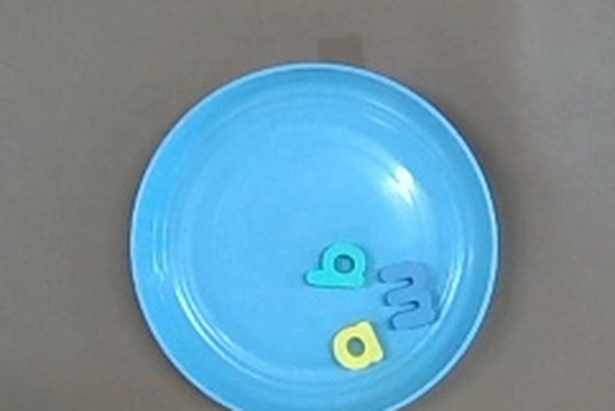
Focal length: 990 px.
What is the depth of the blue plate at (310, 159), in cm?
53.7
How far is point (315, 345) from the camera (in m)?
0.558
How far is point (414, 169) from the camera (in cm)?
55.0
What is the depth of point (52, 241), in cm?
55.3
